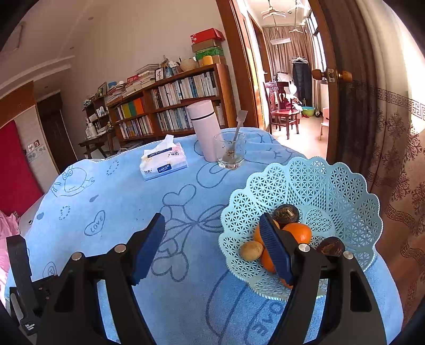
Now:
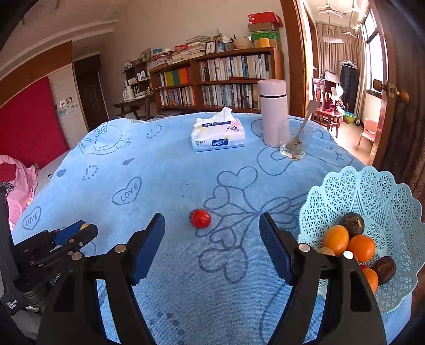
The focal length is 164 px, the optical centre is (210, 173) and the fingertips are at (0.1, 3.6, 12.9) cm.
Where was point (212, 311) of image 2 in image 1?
[165, 307]
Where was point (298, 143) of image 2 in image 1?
[231, 154]
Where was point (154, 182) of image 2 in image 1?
[115, 212]
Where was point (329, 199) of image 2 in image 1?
[258, 198]
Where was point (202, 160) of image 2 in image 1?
[151, 188]
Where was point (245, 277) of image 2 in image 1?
[187, 276]
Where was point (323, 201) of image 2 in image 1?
[251, 201]
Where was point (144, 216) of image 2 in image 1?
[109, 241]
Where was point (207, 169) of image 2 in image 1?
[154, 194]
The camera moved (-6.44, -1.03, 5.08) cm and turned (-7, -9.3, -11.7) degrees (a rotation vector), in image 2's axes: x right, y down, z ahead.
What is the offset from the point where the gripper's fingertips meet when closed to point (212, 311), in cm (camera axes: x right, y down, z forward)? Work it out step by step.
Same point in image 1: (165, 307)
Lens distortion: large, but it mostly cancels out here
Without the rotation = (165, 307) rotated by (7, 9.3, 11.7) degrees = (174, 265)
Shift in y = 265 − 311 = -46 px
Pixels from centre = 265 − 173 = 92 px
Depth = (focal length × move down − pixels from centre × move ahead) ÷ shift = (164 × (-1.03) − 92 × 5.08) ÷ (-46) = (-168.92 − 467.36) ÷ (-46) = -636.28 ÷ (-46) = 13.8 cm
Right of the camera ≈ 0.2 cm
Down from the camera ≈ 15.8 cm
Offset = (right, down, depth) − fingertips = (0.2, 15.8, 13.8) − (0.1, 3.6, 12.9) = (0.1, 12.2, 0.9) cm
Is that point where the fingertips would close? no
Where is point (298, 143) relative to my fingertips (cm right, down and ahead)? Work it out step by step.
Same point in image 1: (231, 154)
Lens distortion: too large to triangulate
Depth by eye ≈ 30.2 cm
Right of the camera ≈ 18.2 cm
Down from the camera ≈ -6.2 cm
Offset = (right, down, depth) − fingertips = (18.2, -6.2, 30.2) − (0.1, 3.6, 12.9) = (18.1, -9.8, 17.3) cm
Is that point where the fingertips would close? no
